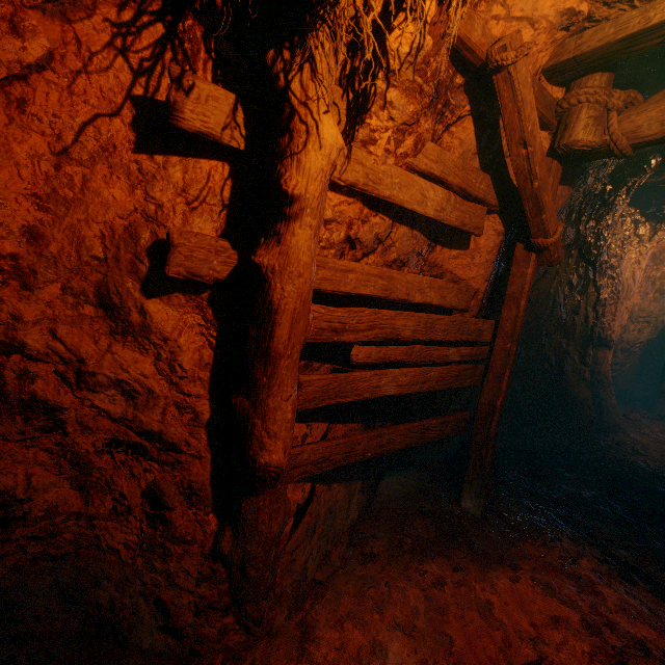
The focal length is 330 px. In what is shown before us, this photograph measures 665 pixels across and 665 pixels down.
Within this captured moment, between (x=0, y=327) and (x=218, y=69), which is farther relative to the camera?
(x=218, y=69)

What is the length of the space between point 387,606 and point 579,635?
4.24 ft

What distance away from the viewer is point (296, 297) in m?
1.66

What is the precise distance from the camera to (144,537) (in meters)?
1.95

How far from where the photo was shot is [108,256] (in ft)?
5.60

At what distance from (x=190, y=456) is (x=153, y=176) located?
1556 millimetres

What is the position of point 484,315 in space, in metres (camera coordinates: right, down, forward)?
(1.85, -0.21, 4.05)

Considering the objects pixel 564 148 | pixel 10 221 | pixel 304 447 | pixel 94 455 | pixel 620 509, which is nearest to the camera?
pixel 10 221

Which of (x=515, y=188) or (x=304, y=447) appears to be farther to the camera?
(x=515, y=188)

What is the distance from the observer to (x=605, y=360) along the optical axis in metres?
6.62

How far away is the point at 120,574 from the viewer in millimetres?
1969

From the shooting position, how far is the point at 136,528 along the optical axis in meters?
1.96

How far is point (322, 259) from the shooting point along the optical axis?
2127mm

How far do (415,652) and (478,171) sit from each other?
360 cm

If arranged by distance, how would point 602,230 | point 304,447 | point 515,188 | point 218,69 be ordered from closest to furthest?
point 218,69 < point 304,447 < point 515,188 < point 602,230

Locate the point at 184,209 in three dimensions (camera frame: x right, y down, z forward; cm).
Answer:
(-78, -65, 175)

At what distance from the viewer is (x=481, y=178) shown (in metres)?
2.92

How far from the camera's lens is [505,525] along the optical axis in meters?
3.45

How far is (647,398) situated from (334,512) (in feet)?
39.4

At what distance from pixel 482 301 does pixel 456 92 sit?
2088 millimetres

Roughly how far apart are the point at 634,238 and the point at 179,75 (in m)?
8.43

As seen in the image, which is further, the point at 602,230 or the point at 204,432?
the point at 602,230

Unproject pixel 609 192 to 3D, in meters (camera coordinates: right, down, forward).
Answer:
(4.04, -2.04, 4.85)
